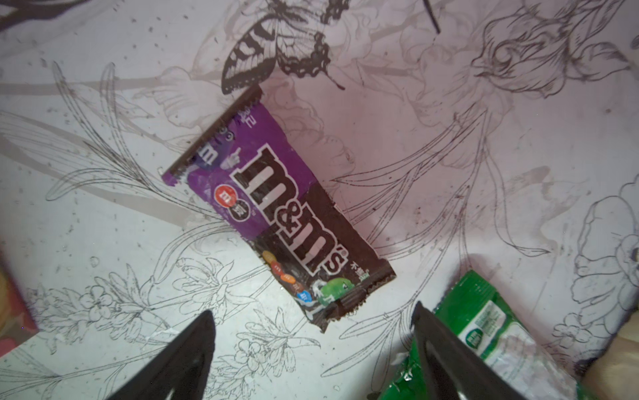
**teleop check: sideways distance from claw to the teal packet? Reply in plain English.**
The side-to-side move that centers the gripper on the teal packet is 9.1cm to the right.

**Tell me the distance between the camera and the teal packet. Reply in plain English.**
Relative to the camera, the teal packet sits at a depth of 12.9cm.

